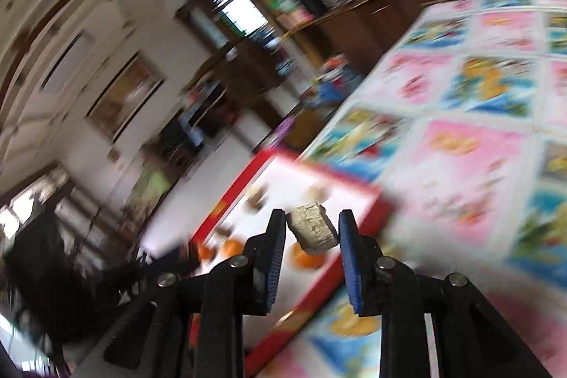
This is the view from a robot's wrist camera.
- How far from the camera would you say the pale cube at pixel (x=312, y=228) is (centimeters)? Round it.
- The pale cube at pixel (x=312, y=228) sits about 12 centimeters away.
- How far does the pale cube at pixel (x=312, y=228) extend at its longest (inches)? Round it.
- close to 1 inch
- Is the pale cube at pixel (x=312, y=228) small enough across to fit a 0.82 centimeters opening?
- no
